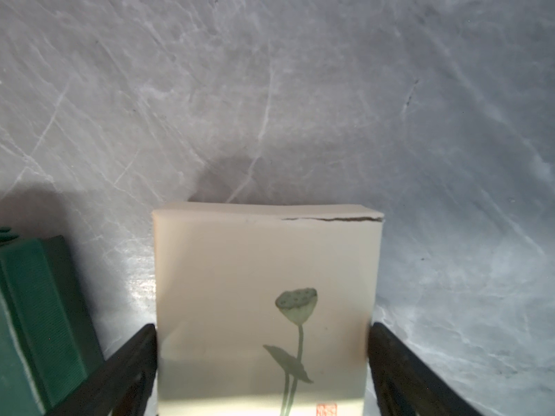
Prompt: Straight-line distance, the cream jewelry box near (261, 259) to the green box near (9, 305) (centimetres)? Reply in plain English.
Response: Straight-line distance, the cream jewelry box near (261, 259) to the green box near (9, 305): 9.7 centimetres.

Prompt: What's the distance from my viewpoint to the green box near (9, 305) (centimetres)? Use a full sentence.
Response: In camera coordinates, the green box near (9, 305) has a depth of 8.2 centimetres.

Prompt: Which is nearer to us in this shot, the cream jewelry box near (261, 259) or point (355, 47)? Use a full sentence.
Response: Depth-wise, of the cream jewelry box near (261, 259) and point (355, 47), the nearer is the cream jewelry box near (261, 259).

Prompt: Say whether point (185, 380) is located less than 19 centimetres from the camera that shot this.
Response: yes

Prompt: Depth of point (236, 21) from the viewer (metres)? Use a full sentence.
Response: In camera coordinates, point (236, 21) has a depth of 0.108 metres.

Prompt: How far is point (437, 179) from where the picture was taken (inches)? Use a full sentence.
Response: In this image, the depth of point (437, 179) is roughly 5.1 inches.

